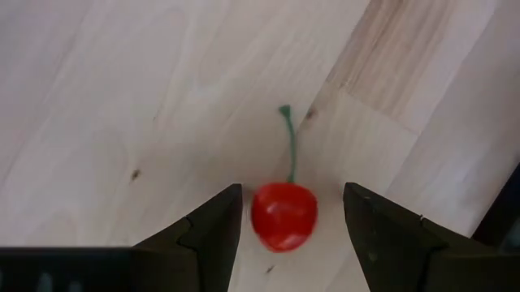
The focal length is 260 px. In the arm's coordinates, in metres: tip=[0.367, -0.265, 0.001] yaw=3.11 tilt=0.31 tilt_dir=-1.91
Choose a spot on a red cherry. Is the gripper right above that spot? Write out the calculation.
Red cherry: pixel (283, 215)
Spot straight below the gripper: (286, 194)
Offset right in the picture ≈ -0.004 m
Offset up in the picture ≈ -0.004 m
Picture right, in the arm's axes = (cos(yaw), sin(yaw)) = (cos(3.11), sin(3.11)) = (-1.000, 0.032)
Picture up, in the arm's axes = (-sin(yaw), cos(yaw)) = (-0.032, -1.000)
Move = offset right × picture right + offset up × picture up = -0.004 × (-1.000, 0.032) + (-0.004) × (-0.032, -1.000) = (0.004, 0.004) m
New position = tip + move = (0.367, -0.265) + (0.004, 0.004) = (0.371, -0.261) m
Distance to move = √(0.004² + 0.004²) = 0.006 m
Lined up (within 0.02 m)? 0.006 < 0.02, so yes
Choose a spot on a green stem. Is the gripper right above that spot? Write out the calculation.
Green stem: pixel (293, 147)
Spot straight below the gripper: (286, 194)
Offset right in the picture ≈ 0.003 m
Offset up in the picture ≈ 0.020 m
Picture right, in the arm's axes = (cos(yaw), sin(yaw)) = (cos(3.11), sin(3.11)) = (-1.000, 0.032)
Picture up, in the arm's axes = (-sin(yaw), cos(yaw)) = (-0.032, -1.000)
Move = offset right × picture right + offset up × picture up = 0.003 × (-1.000, 0.032) + 0.020 × (-0.032, -1.000) = (-0.004, -0.020) m
New position = tip + move = (0.367, -0.265) + (-0.004, -0.020) = (0.363, -0.285) m
Distance to move = √((-0.004)² + (-0.020)²) = 0.02040 m
Lined up (within 0.02 m)? 0.02040 ≥ 0.02, so no
